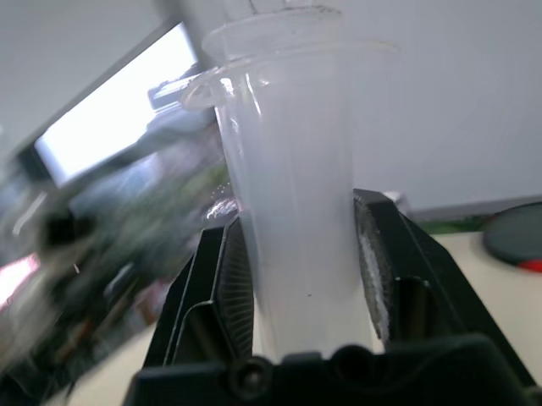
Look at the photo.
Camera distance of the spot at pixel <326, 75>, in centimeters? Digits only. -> 7.8
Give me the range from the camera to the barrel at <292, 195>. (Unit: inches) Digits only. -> 3.3
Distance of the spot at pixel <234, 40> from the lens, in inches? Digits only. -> 3.2
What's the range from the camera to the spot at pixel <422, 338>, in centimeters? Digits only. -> 7.1
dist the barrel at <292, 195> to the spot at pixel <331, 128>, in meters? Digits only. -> 0.019
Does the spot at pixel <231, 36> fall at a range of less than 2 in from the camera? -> No
